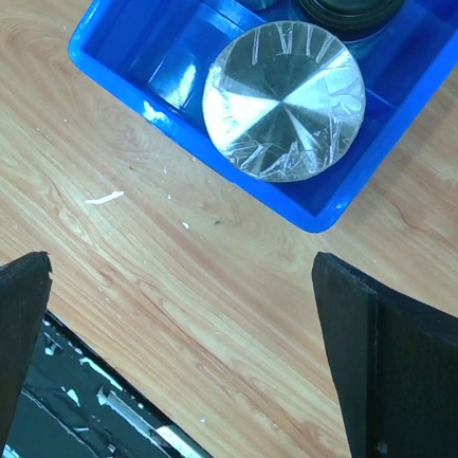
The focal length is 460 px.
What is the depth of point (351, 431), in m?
0.11
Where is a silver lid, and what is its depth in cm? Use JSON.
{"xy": [285, 83], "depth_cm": 19.2}
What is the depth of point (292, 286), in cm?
35.6
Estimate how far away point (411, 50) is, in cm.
32.3
